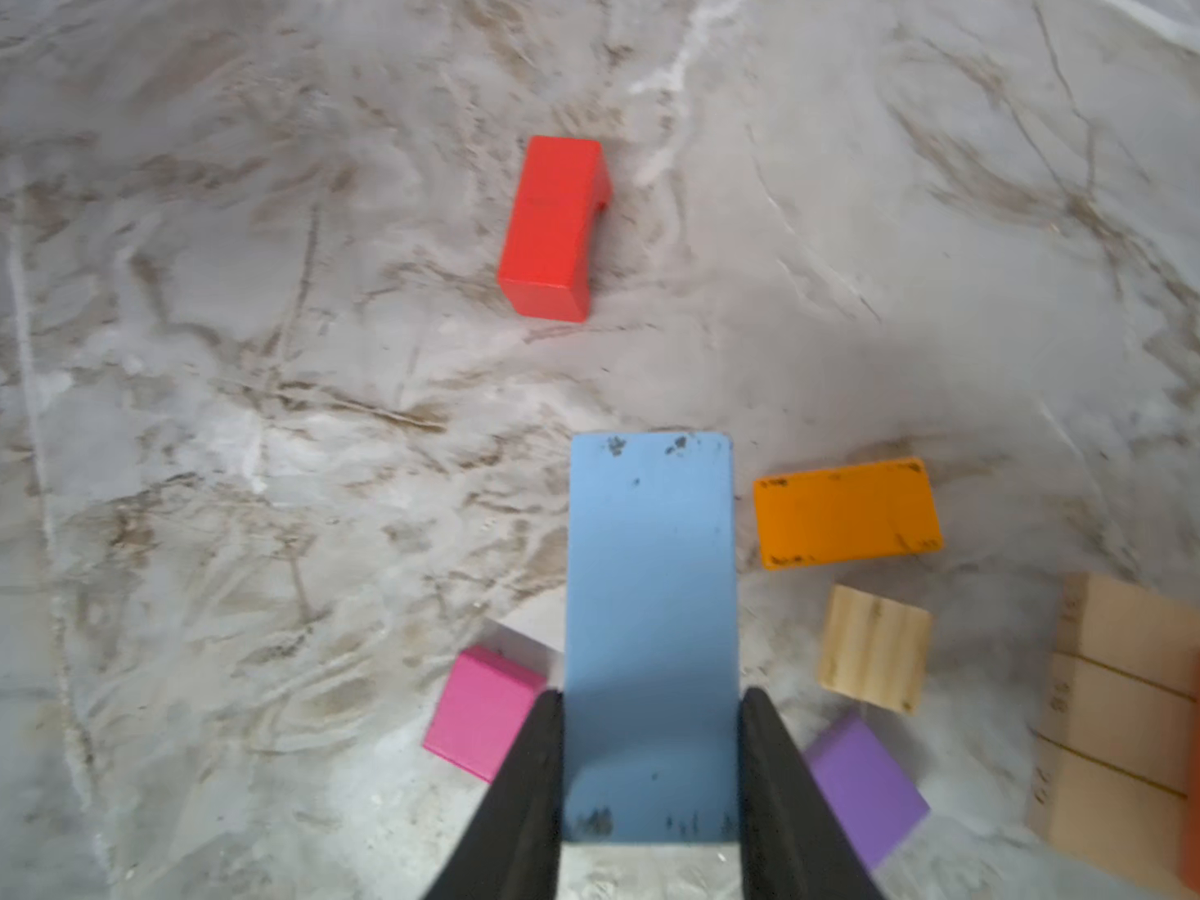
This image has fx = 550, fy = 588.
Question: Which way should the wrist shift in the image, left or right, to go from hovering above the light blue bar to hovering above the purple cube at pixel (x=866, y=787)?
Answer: right

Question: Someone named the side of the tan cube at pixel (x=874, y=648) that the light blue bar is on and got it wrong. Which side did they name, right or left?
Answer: right

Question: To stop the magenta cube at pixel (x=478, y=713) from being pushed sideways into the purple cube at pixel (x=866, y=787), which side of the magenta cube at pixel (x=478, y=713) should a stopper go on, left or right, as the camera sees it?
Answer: right

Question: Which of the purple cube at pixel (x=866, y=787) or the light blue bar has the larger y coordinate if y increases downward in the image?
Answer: the purple cube

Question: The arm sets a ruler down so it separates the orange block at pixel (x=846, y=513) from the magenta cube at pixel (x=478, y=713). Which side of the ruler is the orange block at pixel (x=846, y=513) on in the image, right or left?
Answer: right

